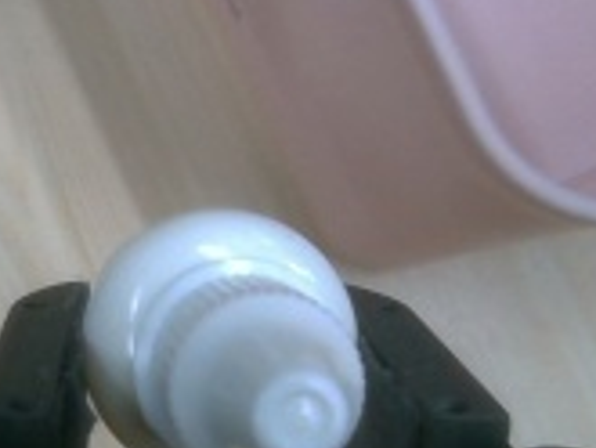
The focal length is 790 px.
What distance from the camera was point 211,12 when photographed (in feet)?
0.831

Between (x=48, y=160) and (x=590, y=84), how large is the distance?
0.170m

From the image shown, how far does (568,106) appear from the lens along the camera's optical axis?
0.270 meters

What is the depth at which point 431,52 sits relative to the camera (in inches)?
5.13

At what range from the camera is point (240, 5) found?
245 mm

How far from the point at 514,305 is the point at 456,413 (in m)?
0.189

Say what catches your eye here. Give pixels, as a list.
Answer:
- bottle (222, 345)

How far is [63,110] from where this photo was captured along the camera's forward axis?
0.789 ft

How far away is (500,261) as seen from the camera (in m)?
0.261

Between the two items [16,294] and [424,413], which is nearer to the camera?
[424,413]

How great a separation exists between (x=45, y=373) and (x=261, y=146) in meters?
0.178

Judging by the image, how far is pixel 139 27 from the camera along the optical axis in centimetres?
24.8

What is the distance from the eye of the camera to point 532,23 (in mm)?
271

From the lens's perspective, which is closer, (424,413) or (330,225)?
(424,413)

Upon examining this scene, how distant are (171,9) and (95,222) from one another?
72 mm

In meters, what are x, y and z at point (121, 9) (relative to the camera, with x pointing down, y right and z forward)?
(-0.068, -0.056, 0.248)

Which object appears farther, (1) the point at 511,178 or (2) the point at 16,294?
(2) the point at 16,294

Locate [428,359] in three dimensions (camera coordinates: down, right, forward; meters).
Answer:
(0.015, 0.014, 0.088)
